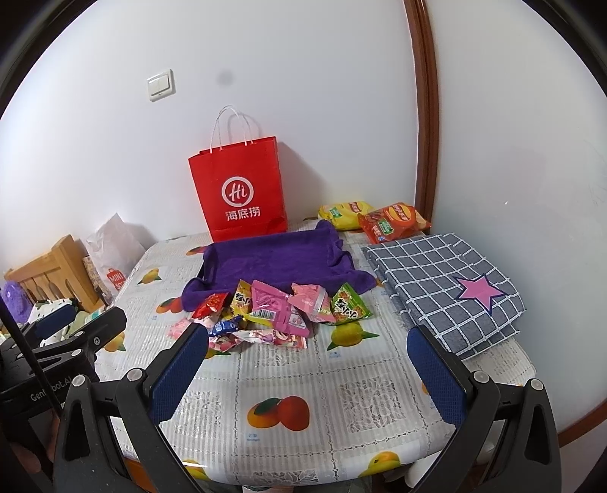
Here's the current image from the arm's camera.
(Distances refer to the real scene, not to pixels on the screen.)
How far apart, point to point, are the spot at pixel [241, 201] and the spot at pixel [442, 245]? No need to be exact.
52 cm.

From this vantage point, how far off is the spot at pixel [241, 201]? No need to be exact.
58 cm.

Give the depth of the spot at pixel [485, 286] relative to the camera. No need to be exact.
37 cm.

